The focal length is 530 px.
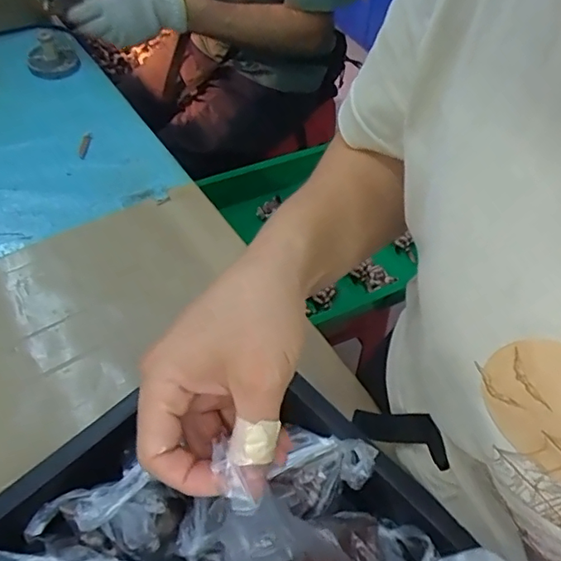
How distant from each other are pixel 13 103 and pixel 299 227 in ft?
2.24

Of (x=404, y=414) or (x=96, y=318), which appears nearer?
(x=404, y=414)

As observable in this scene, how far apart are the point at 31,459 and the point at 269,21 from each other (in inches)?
29.32

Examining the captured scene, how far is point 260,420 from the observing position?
0.23m

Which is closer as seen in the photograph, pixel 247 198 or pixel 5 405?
pixel 5 405

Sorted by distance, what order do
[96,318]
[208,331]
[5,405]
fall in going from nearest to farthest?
[208,331], [5,405], [96,318]

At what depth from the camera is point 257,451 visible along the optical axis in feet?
0.78

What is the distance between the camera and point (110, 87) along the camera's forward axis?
0.88 meters

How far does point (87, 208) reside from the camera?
690mm

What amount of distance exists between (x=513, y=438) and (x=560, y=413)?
0.119ft

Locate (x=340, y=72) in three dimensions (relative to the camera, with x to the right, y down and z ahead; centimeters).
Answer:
(13.8, -47.9, 121.2)

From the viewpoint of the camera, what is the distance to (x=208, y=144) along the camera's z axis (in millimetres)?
1050

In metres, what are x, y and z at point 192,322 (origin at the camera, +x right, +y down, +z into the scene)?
(-0.039, 0.019, 0.234)

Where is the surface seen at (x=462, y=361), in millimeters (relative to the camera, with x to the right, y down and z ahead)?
(86, 38, 250)

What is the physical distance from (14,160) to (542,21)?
703mm

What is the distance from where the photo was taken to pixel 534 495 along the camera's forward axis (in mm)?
250

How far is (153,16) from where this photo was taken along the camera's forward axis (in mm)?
860

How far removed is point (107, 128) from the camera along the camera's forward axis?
78.7 cm

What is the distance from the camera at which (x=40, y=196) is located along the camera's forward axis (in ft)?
2.23

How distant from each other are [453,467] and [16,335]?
1.520 ft

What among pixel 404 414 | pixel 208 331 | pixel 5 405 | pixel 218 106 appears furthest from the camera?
pixel 218 106

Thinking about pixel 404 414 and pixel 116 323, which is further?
pixel 116 323

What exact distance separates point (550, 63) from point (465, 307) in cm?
10.9
